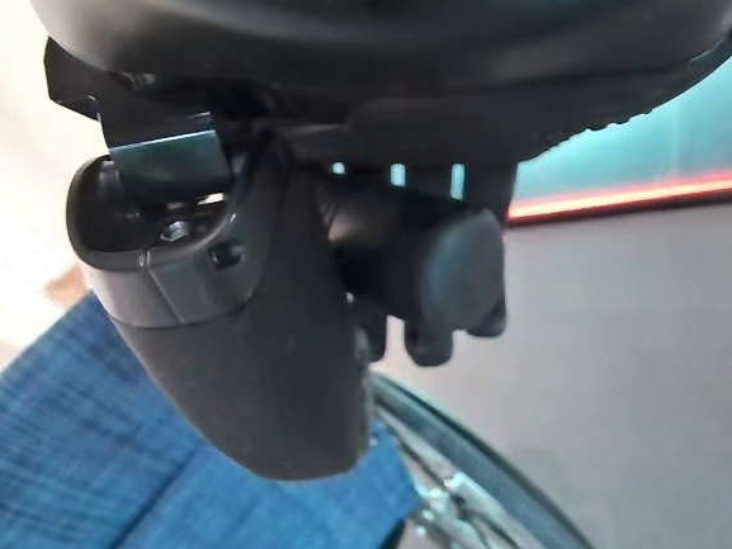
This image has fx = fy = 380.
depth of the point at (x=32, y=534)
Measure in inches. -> 4.5 inches
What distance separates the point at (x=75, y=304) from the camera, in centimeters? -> 11.4 centimeters
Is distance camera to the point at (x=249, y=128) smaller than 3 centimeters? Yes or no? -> no
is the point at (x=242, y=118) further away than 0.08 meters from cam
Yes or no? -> no
